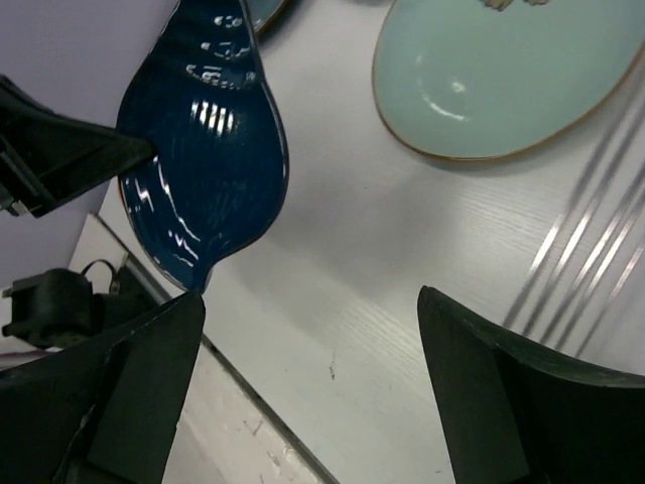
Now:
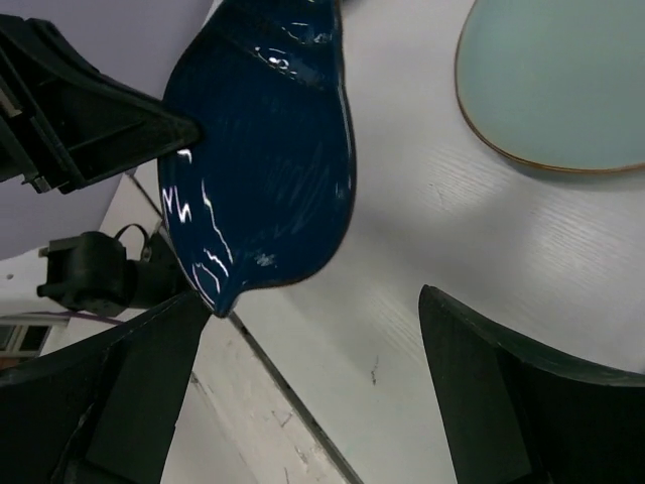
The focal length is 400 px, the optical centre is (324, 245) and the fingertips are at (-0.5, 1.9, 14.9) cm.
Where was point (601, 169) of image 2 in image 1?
[500, 155]
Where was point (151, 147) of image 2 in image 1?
[111, 167]
